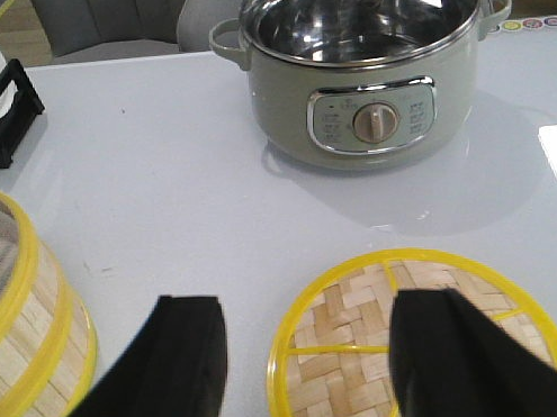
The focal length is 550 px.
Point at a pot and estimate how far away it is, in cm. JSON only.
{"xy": [374, 102], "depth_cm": 49.4}
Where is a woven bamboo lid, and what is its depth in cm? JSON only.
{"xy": [334, 409], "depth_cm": 37.9}
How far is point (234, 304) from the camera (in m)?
0.486
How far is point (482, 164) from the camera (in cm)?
57.6
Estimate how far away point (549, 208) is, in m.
0.523
